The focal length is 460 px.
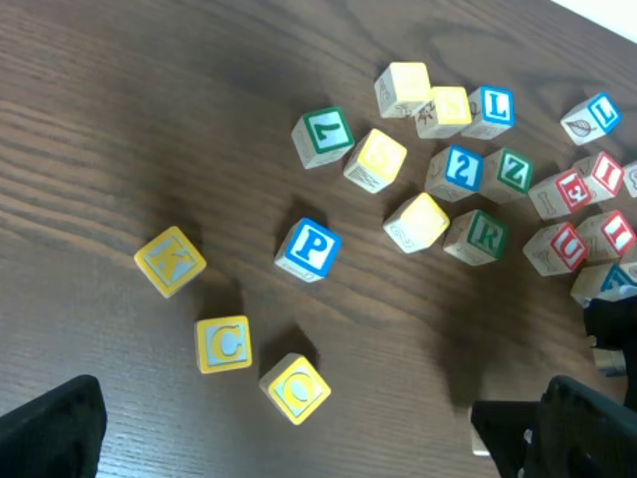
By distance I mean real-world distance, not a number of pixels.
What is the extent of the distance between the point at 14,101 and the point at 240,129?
0.140 metres

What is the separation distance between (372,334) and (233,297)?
0.101m

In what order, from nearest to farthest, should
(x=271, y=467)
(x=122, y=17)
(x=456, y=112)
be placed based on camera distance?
(x=271, y=467) < (x=122, y=17) < (x=456, y=112)

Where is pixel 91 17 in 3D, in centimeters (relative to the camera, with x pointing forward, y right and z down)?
(30.4, -15.3, -14.9)

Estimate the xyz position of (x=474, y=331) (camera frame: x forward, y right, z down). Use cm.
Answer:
(34.9, 12.0, 7.2)

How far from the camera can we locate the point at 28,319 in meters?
0.261

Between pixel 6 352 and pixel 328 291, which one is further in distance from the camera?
pixel 328 291

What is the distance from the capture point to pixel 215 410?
283 millimetres

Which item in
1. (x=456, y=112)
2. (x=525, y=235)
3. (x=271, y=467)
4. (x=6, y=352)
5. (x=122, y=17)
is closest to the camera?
(x=6, y=352)

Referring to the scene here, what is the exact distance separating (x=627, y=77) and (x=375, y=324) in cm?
38.0

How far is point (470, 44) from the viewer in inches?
15.81

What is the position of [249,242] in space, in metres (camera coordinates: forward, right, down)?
(0.308, -0.047, 0.002)

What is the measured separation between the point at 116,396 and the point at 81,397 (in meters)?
0.204

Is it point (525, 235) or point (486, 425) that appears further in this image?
point (525, 235)

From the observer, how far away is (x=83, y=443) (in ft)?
0.289

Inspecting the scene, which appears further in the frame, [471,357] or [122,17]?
[471,357]

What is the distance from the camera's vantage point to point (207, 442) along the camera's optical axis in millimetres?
277

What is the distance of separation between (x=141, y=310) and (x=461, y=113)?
0.878 ft

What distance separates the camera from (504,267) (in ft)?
1.210

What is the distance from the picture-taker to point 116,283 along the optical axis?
278 mm

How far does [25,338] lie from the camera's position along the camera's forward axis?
10.17 inches

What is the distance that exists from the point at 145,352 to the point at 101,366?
0.085 feet

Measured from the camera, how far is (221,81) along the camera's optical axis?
1.062 ft
